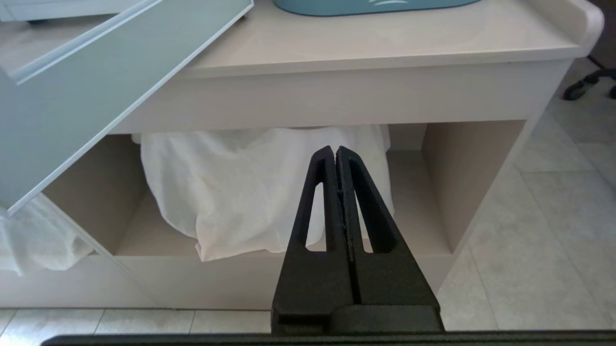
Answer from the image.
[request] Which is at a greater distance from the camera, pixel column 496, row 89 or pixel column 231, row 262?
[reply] pixel column 231, row 262
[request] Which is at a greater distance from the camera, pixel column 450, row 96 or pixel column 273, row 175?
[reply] pixel column 273, row 175
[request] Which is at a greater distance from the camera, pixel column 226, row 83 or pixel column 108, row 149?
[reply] pixel column 108, row 149
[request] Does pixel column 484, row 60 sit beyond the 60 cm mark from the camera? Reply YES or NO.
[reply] NO
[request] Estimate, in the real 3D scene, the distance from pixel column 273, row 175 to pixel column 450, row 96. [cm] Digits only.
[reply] 36.4
